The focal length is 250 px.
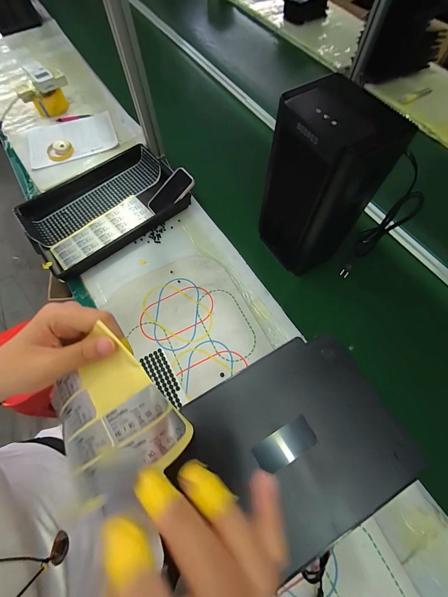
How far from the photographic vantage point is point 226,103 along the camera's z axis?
1.059 m

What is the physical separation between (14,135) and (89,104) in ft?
0.964

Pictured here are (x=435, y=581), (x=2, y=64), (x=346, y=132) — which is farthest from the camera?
(x=2, y=64)

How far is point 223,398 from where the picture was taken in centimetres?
23.5

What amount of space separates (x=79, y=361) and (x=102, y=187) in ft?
2.531

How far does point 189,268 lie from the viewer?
0.675 metres

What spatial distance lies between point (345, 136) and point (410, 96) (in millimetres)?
913

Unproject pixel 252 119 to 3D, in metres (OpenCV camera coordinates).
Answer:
(0.117, -0.739, 1.045)

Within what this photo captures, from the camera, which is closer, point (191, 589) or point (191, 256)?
point (191, 589)

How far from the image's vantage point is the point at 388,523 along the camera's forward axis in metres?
0.468

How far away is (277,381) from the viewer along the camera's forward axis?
0.239m

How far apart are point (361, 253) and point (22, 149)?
114.5 centimetres

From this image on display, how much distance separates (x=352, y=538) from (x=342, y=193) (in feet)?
2.069

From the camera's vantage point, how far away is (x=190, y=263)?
0.679 m

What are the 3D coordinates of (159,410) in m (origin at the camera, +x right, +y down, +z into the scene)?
(-0.048, 0.083, 0.188)

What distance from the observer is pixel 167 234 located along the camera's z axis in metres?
0.725

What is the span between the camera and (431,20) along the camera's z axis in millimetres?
846

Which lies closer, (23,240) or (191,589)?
(191,589)

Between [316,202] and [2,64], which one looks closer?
[316,202]

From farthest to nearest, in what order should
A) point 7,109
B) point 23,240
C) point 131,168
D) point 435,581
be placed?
point 23,240, point 7,109, point 131,168, point 435,581

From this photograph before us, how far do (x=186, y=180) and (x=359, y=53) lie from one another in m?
0.909

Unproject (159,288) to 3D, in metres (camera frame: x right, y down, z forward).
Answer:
(-0.168, -0.026, 0.656)

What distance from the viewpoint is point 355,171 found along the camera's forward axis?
424 mm
